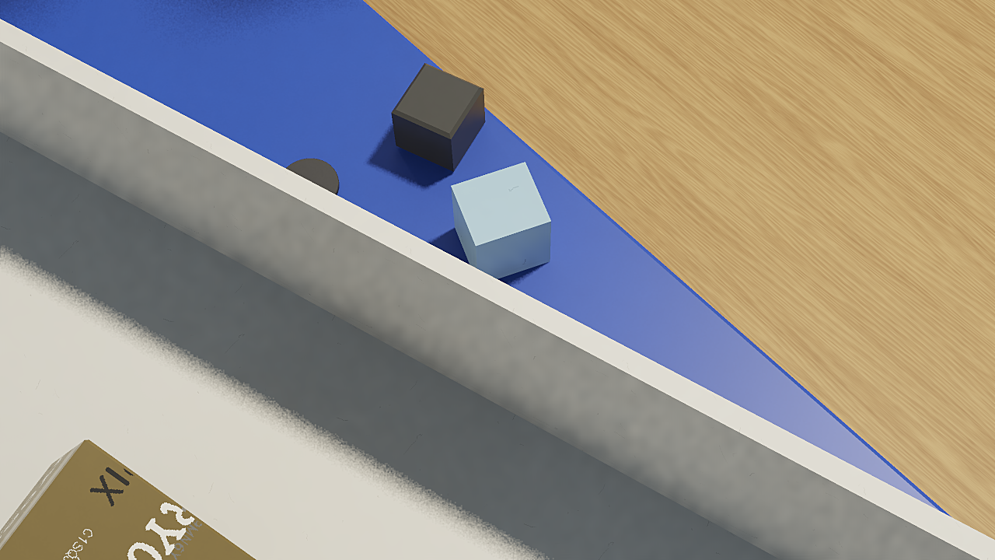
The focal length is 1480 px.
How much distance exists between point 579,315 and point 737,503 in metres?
0.090

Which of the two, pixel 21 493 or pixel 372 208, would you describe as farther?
pixel 372 208

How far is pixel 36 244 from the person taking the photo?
1.605ft

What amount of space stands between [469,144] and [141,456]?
0.151m

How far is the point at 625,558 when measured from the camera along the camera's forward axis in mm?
437

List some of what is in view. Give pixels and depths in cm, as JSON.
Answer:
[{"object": "cube", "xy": [438, 117], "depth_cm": 48.8}]

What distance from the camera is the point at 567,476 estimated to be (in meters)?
0.449

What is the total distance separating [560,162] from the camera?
1.606m

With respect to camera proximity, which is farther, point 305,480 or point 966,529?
point 305,480

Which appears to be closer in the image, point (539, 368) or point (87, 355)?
point (539, 368)

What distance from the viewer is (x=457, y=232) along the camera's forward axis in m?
0.493

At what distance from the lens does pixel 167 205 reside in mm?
477

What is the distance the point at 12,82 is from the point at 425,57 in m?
0.143

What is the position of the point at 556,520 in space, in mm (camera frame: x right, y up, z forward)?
(18, -72, 443)

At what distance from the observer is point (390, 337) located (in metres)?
0.463

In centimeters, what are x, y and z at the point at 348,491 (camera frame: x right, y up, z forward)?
(-4.5, -6.4, 44.8)

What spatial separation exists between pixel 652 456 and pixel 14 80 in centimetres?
22.8

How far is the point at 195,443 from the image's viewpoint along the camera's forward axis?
0.456m
